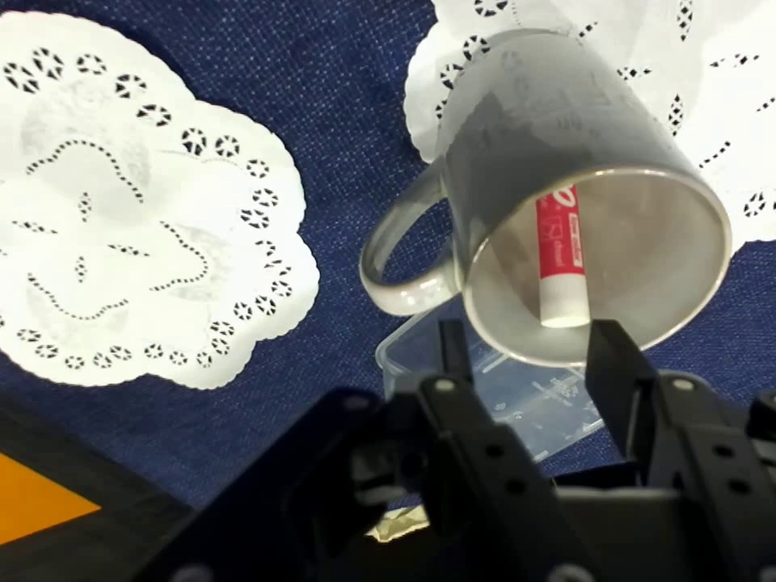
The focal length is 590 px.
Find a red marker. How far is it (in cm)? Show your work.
Location: (560, 242)
Edge pixels: (539, 259), (582, 255)
Size in pixels = sqrt((582 - 539)^2 + (259 - 255)^2) = 43 px
Physical size: about 1.5 cm
Depth = focal length * physical size / size in pixels = 590 * 1.5 / 43 = 20.6 cm
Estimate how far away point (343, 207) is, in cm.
30.8
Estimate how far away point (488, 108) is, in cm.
21.4
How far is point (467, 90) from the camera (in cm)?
24.1
